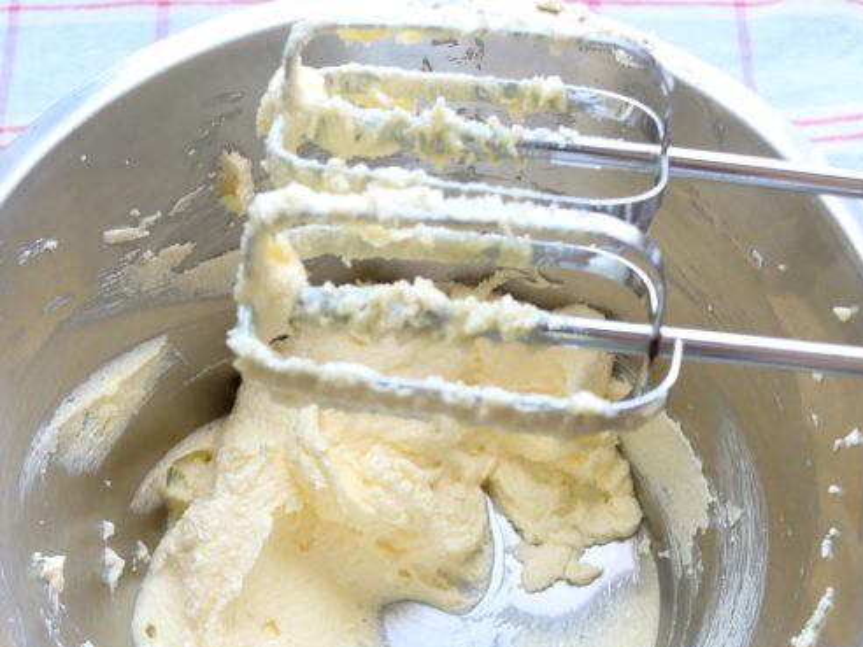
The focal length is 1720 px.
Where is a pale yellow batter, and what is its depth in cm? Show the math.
Location: (372, 547)
Edge pixels: (141, 590), (656, 600)
Size in the image = √((656 - 141)² + (600 - 590)²) = 515 px
True size ≈ 13.8 cm
Distance = focal length · true size / size in the image = 1720 · 13.8 / 515 = 46.1 cm
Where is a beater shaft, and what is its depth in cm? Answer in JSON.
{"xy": [765, 353], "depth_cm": 36.8}
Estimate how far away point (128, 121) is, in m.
0.425
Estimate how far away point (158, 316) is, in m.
0.461
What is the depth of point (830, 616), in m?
0.397
